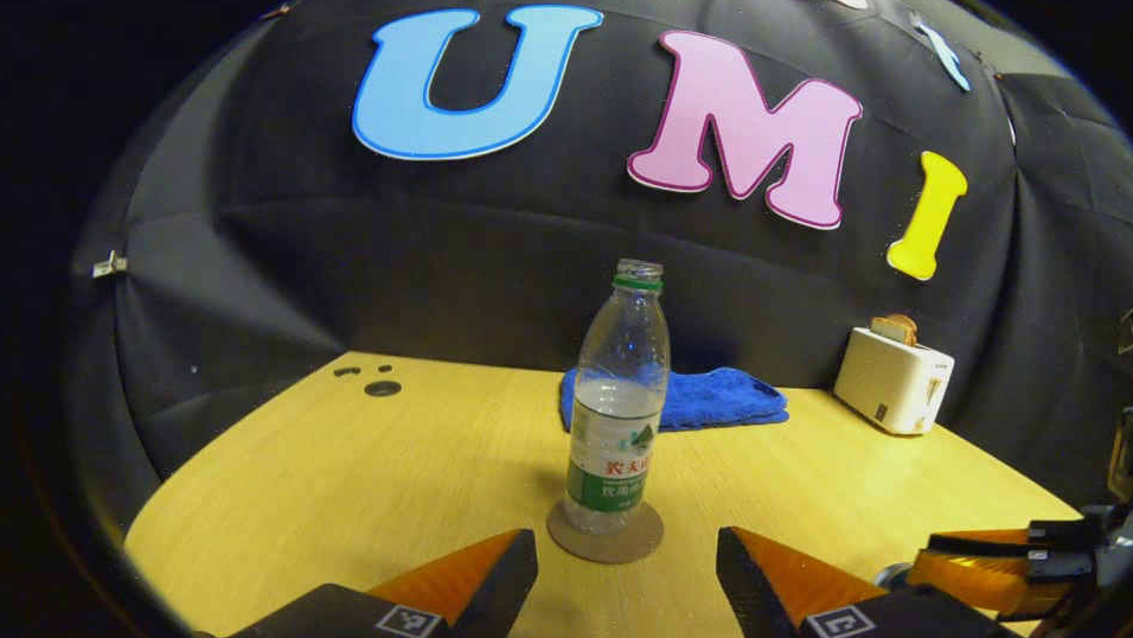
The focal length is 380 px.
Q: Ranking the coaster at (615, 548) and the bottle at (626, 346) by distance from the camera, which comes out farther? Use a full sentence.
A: Looking at the coaster at (615, 548) and the bottle at (626, 346), the one further back is the coaster.
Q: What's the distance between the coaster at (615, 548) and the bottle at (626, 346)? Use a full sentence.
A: The 3D distance between the coaster at (615, 548) and the bottle at (626, 346) comes to 170 mm.
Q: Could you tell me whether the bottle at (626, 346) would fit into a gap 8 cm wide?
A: Yes
